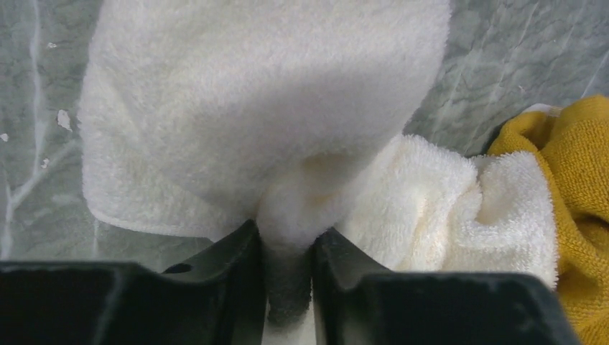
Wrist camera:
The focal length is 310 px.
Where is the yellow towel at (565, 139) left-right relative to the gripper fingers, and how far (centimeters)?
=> right 13.5 cm
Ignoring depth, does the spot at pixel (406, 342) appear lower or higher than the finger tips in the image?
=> lower
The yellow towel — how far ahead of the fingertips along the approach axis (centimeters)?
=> 3.0 cm
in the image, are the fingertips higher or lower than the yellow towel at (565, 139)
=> lower
